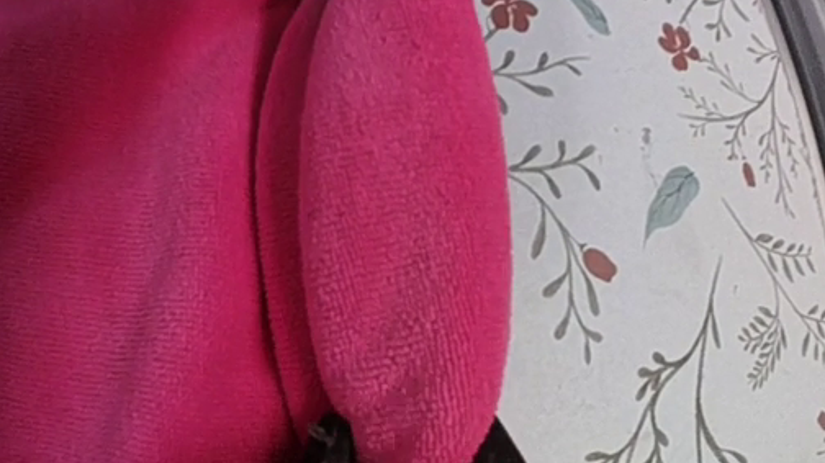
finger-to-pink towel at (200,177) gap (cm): 6.6
